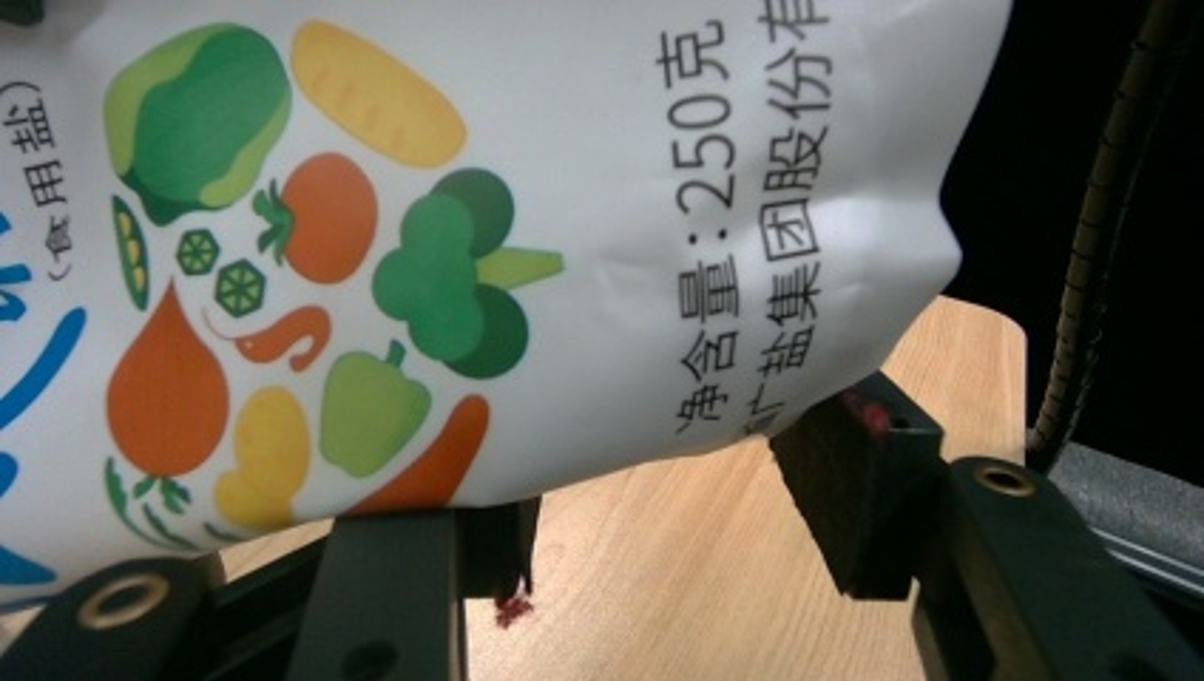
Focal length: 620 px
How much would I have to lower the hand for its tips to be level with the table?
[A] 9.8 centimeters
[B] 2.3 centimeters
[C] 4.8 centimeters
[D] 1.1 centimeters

A

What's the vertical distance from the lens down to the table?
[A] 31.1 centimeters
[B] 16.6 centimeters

B

